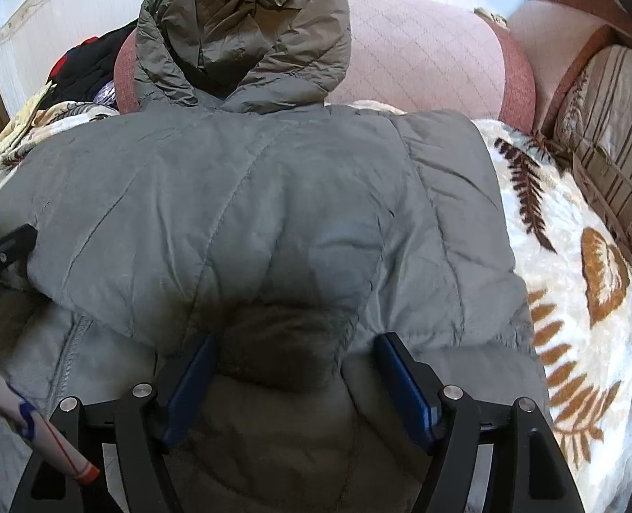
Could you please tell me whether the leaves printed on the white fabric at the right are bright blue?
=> No, the leaves printed on that fabric are brown and tan.
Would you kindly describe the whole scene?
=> A grey padded garment with a high collar is spread out in front of a black gripper. Behind it are pink and brown cushions, and a white fabric with a leaf print lies underneath and to the right. Some dark and patterned fabrics are piled at the upper left.
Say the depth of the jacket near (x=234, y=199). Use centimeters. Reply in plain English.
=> The distance from the camera to the jacket near (x=234, y=199) is 11.0 cm.
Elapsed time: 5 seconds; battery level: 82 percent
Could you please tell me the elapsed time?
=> 5 seconds
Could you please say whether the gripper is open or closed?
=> It is open.
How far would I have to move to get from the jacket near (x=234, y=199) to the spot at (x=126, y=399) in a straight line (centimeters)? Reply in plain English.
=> As the crow flies, the jacket near (x=234, y=199) to the spot at (x=126, y=399) is 8.6 cm.
